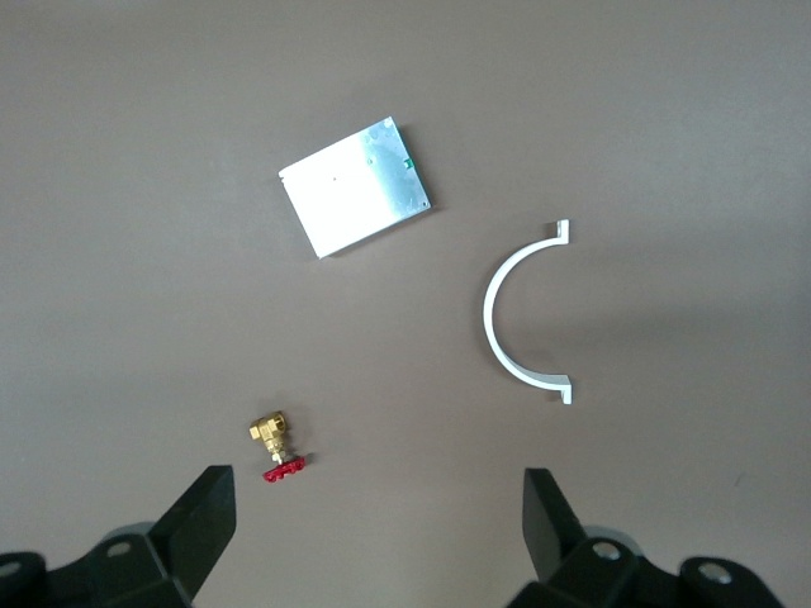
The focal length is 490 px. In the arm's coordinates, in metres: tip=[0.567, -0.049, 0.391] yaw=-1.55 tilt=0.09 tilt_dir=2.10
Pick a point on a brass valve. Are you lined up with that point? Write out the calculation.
Brass valve: pixel (274, 437)
Where the gripper would land: (428, 317)
Error right in the image ≈ -0.181 m
Error up in the image ≈ -0.139 m
Image right, in the arm's axes = (cos(yaw), sin(yaw)) = (cos(-1.55), sin(-1.55)) = (0.021, -1.000)
Image up, in the arm's axes = (-sin(yaw), cos(yaw)) = (1.000, 0.021)
Move = error right * image right + error up * image up = -0.181 * (0.021, -1.000) + (-0.139) * (1.000, 0.021) = (-0.143, 0.178) m
Goal = tip + move = (0.567, -0.049) + (-0.143, 0.178) = (0.424, 0.129) m
Length of the move = sqrt((-0.143)^2 + 0.178^2) = 0.228 m
Lined up (within 0.02 m)? 0.228 >= 0.02, so no
